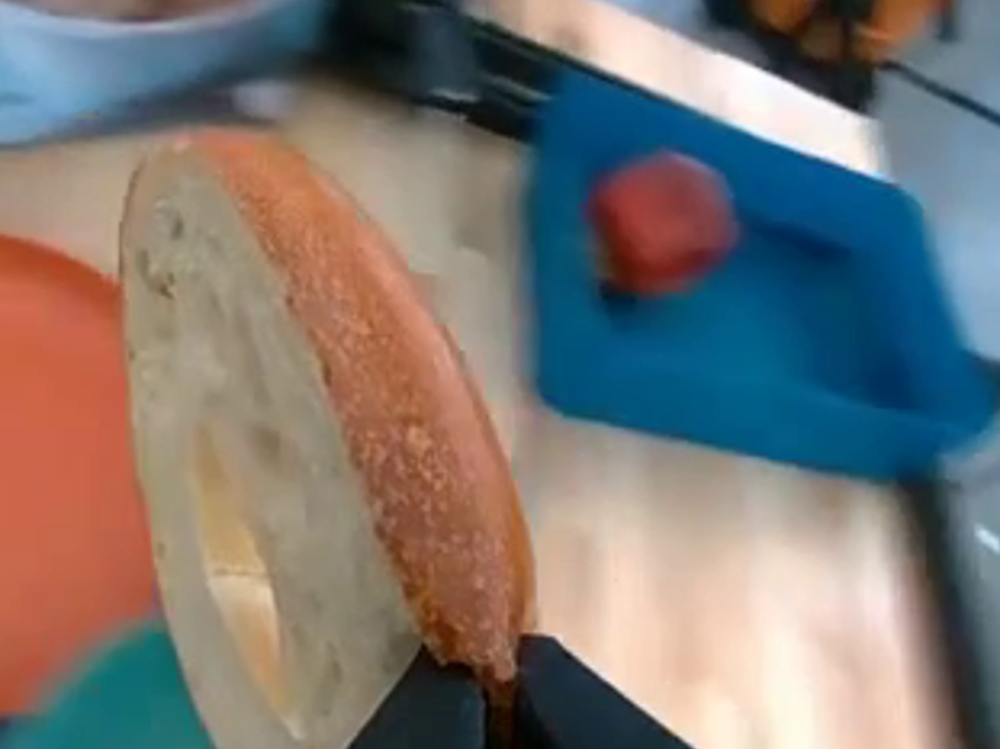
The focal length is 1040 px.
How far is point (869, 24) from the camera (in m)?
2.423
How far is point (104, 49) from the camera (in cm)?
45.4
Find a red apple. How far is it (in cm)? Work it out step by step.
Pixel: (663, 210)
Edge pixels: (645, 160), (683, 286)
Size in the image = √((683 - 645)² + (286 - 160)²) = 132 px
Actual size ≈ 7.0 cm
Distance from the camera = focal length · actual size / size in the image = 1040 · 7.0 / 132 = 55.2 cm
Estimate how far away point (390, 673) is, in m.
0.106
